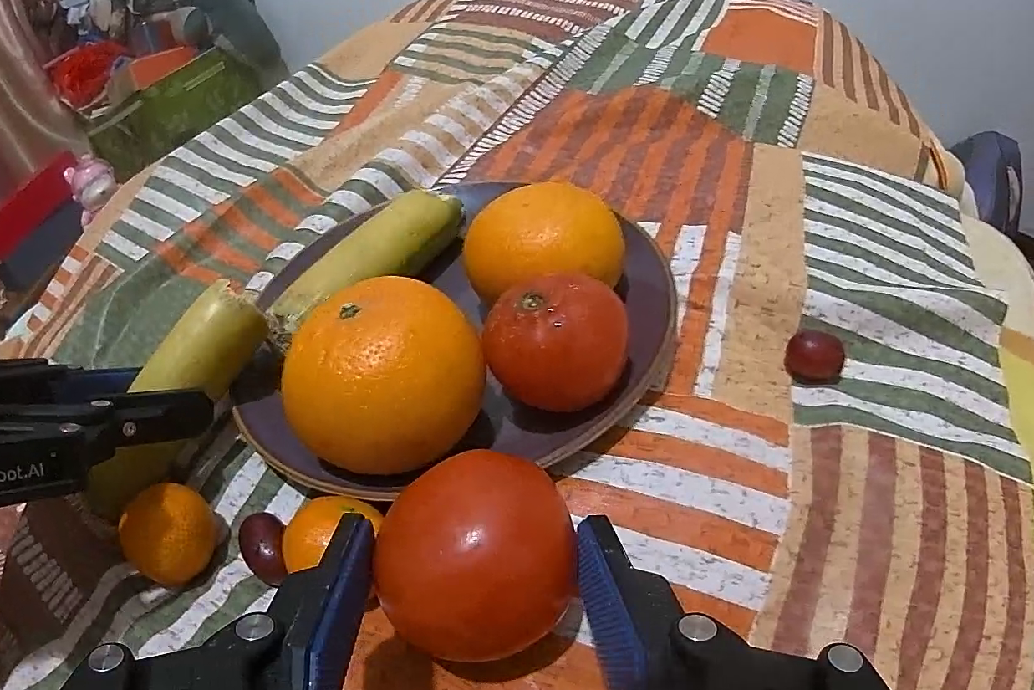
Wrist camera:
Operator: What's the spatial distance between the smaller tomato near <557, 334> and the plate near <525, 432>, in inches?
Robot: roughly 1.5 inches
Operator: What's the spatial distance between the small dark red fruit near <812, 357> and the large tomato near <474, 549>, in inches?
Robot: roughly 6.4 inches
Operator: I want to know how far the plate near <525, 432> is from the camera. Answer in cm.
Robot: Looks like 17.2 centimetres.
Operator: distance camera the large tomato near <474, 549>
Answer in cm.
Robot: 10.4 centimetres from the camera.
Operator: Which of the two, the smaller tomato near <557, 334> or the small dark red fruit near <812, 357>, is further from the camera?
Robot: My answer is the small dark red fruit.
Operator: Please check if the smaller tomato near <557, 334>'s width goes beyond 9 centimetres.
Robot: no
